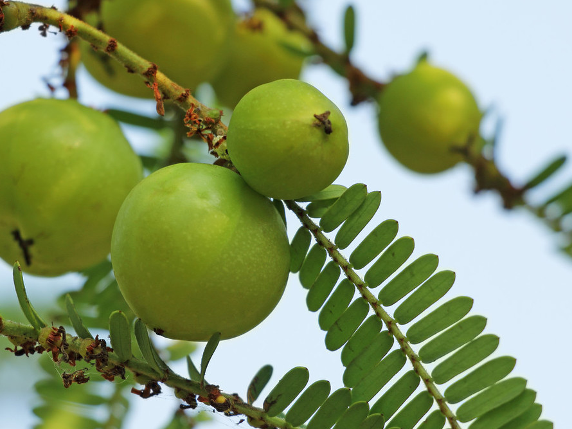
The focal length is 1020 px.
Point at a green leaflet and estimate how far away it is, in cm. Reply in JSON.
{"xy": [480, 379], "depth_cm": 15.0}
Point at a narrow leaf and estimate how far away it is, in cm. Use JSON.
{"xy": [453, 338], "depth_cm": 15.0}
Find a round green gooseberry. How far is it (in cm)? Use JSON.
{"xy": [49, 185], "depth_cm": 17.0}
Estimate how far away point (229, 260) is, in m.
0.145
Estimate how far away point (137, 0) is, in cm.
20.4
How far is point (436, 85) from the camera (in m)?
0.221
